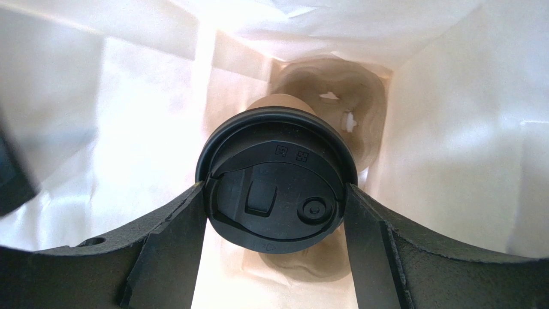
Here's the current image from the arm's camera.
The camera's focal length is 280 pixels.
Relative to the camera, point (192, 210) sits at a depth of 0.12m.
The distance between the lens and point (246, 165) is 0.13m.
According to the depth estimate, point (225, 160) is 0.13m from the camera.
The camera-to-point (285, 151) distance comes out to 0.13m.
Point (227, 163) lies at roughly 0.13m from the camera.
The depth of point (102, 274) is 0.06m.
